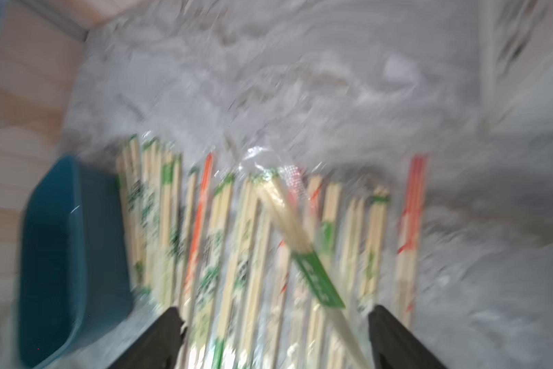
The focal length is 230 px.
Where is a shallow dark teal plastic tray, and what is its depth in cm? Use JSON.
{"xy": [67, 201], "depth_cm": 39.7}
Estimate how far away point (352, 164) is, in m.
0.211
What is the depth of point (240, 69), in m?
0.305
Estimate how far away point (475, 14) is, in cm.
19.1
